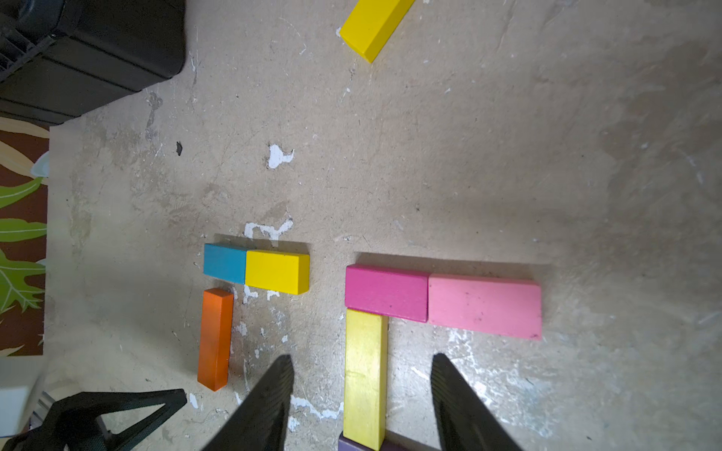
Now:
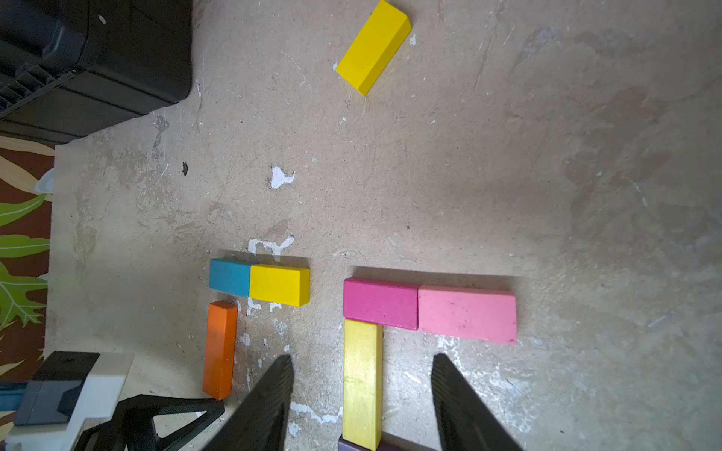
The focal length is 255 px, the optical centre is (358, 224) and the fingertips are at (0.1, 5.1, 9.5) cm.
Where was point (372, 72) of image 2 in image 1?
[379, 34]
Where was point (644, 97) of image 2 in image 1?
[705, 53]
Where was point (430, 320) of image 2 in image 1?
[441, 312]
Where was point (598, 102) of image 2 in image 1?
[646, 61]
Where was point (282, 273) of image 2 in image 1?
[279, 259]
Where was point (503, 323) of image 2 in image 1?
[525, 316]
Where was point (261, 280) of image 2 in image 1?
[258, 266]
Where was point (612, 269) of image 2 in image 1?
[656, 256]
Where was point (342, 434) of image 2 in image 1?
[342, 431]
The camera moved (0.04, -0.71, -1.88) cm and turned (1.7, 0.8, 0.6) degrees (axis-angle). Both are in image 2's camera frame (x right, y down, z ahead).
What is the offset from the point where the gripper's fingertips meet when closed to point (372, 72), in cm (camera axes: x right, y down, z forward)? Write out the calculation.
Same point in image 1: (379, 34)
Lens distortion: small
Corrected for the turn = (379, 34) rotated by (-1.7, -0.8, -0.6) degrees = (373, 46)
Shift in y = 46 - 72 = -26 px
Pixels from centre = 46 - 224 = -178 px
Depth = (focal length · move down - pixels from centre · move ahead) / shift = (255 · (-0.71) - (-178) · (-1.88)) / (-26) = (-181.05 - 334.64) / (-26) = -515.69 / (-26) = 19.8 cm
Right of the camera ≈ 1.0 cm
Down from the camera ≈ -11.1 cm
From the fingertips = (right, down, depth) - fingertips = (1.0, -11.1, 19.8) - (0.1, 5.1, 9.5) = (0.9, -16.2, 10.3) cm
Between the fingers? no
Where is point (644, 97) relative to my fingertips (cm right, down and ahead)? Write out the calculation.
Same point in image 1: (705, 53)
Lens distortion: small
Corrected for the turn = (705, 53) rotated by (-1.7, -0.8, -0.6) degrees = (687, 63)
Shift in x = 687 - 644 = 43 px
Pixels from centre = 687 - 358 = 329 px
Depth = (focal length · move right - pixels from centre · move ahead) / shift = (255 · 0.04 - 329 · (-1.88)) / 43 = (10.2 - (-618.52)) / 43 = 628.72 / 43 = 14.6 cm
Right of the camera ≈ 16.5 cm
Down from the camera ≈ -6.8 cm
From the fingertips = (right, down, depth) - fingertips = (16.5, -6.8, 14.6) - (0.1, 5.1, 9.5) = (16.4, -11.9, 5.1) cm
Between the fingers? no
